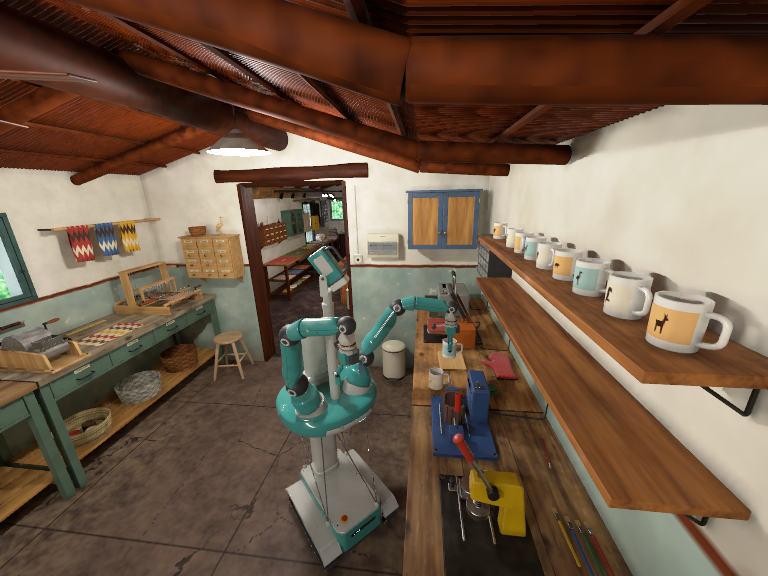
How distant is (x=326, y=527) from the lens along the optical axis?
1704 mm

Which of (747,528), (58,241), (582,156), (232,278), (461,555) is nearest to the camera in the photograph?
(747,528)

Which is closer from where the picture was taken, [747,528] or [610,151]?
[747,528]

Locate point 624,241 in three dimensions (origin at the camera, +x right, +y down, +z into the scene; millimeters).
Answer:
(726, -140, 921)

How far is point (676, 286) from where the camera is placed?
73.0 centimetres

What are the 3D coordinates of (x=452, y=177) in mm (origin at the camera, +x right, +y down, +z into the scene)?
(640, -1033, 2851)

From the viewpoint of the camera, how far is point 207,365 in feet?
12.037

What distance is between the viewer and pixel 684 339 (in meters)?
0.541

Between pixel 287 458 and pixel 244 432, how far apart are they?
1.746 ft

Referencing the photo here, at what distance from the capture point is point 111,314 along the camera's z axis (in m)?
2.928

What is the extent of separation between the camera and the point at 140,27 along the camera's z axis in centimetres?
102.3

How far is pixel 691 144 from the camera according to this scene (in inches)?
27.34

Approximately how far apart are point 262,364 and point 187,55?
3138 millimetres

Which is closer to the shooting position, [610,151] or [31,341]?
[610,151]

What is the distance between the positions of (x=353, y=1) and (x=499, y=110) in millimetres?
652

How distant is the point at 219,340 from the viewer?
330.2 centimetres

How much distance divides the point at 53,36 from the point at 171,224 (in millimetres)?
2558

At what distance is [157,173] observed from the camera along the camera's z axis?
318.9 centimetres

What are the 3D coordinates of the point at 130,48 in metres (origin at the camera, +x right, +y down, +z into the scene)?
(-1.204, -1.138, 1.449)

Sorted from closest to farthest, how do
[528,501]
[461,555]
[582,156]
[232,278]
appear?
[461,555], [528,501], [582,156], [232,278]

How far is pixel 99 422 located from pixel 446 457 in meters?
2.907

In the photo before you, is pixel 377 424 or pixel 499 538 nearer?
pixel 499 538

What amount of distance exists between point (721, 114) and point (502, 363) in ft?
4.926
